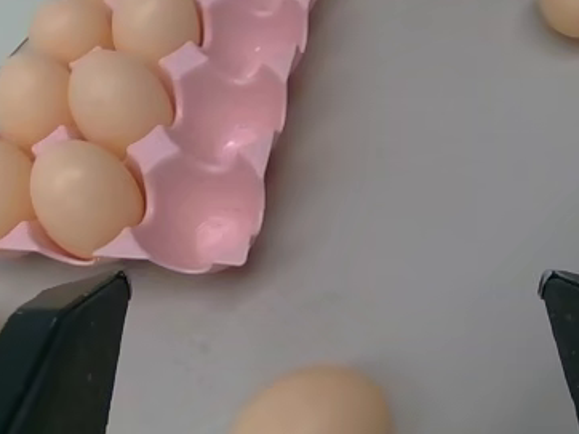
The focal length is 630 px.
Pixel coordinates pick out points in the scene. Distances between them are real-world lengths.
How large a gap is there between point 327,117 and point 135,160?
0.286 feet

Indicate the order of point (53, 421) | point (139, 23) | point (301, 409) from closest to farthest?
point (53, 421), point (301, 409), point (139, 23)

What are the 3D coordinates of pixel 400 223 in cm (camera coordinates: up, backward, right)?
(-0.3, -23.3, 4.1)

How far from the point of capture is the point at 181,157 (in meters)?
0.24

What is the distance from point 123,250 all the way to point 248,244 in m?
0.04

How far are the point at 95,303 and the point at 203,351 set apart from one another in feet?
0.46

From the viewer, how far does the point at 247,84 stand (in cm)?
26.2

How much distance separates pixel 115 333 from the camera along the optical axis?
9.5 cm

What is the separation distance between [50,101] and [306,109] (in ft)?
0.35

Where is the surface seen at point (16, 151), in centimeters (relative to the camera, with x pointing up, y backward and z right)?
(2.6, -24.7, -10.7)

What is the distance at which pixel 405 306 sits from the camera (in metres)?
0.21

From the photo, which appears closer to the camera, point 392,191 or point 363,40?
point 392,191

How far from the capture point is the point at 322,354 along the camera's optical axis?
207mm

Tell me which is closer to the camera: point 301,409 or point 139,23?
point 301,409

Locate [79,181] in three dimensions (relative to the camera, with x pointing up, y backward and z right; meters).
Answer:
(0.012, -0.223, -0.074)

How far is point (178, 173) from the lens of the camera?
238 mm

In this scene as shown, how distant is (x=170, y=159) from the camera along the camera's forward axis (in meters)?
0.24

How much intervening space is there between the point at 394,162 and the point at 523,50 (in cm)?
7.9

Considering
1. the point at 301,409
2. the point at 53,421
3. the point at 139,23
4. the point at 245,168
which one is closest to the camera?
the point at 53,421

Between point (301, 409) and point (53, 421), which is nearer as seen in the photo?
point (53, 421)

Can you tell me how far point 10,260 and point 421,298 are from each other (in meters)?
0.17

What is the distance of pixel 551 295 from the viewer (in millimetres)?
100

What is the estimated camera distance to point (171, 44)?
268 mm
